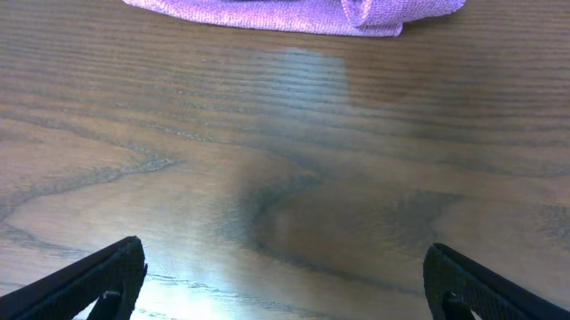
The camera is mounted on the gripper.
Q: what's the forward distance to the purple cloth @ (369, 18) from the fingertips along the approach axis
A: 94 millimetres.
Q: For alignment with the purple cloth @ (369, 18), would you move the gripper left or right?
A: Right.
